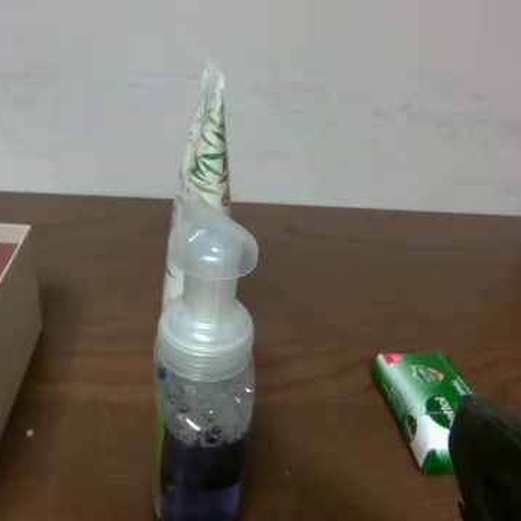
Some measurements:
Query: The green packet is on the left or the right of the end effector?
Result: right
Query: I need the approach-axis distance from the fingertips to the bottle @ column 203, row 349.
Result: 80 millimetres
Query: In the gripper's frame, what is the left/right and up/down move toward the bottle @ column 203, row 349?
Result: left 6 millimetres; down 37 millimetres
